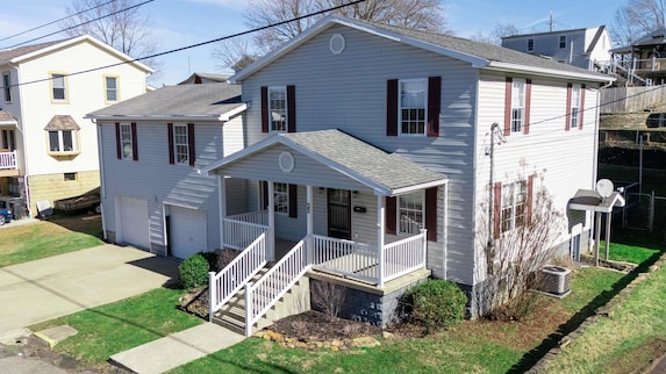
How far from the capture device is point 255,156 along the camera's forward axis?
49.0 feet

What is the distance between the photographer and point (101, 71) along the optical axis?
3068 cm

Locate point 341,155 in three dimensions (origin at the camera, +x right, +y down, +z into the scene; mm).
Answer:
(193, -763, 13454)

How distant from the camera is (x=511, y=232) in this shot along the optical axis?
14.5 metres

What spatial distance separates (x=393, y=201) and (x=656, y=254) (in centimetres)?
1063

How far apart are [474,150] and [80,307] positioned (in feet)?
36.5

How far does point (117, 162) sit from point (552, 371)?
58.7 feet

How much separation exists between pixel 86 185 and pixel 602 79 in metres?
25.6

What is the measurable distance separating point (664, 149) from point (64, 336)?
92.5ft

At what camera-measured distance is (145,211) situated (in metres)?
21.7

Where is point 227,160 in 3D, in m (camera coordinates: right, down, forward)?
(-2.90, -0.72, 15.42)

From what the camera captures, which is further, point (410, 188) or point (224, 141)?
point (224, 141)

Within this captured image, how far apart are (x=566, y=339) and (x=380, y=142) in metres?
6.48

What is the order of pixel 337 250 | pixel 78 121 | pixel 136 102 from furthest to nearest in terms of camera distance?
pixel 78 121 > pixel 136 102 > pixel 337 250

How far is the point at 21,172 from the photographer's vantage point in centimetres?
2871

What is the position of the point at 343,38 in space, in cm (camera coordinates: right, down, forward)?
(28, -398, 1516)

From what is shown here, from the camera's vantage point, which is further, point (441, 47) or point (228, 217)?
point (228, 217)

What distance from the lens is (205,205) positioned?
1885cm

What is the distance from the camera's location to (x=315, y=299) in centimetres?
1406

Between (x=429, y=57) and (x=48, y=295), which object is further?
(x=48, y=295)

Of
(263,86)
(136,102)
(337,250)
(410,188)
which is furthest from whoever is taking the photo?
(136,102)

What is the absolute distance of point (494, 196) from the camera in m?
14.0

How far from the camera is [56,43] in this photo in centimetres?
2959
